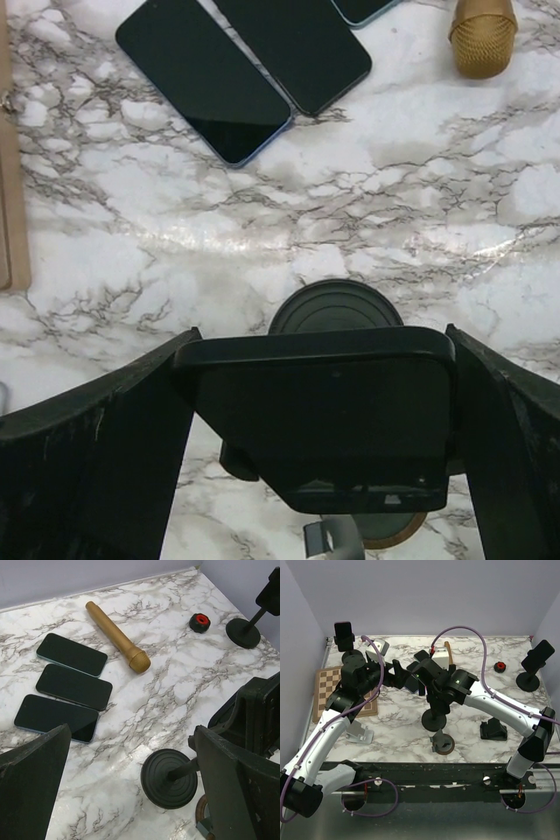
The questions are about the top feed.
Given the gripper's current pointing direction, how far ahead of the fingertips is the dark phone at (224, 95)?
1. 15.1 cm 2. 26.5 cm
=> 2
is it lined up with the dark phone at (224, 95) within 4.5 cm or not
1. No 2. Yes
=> 1
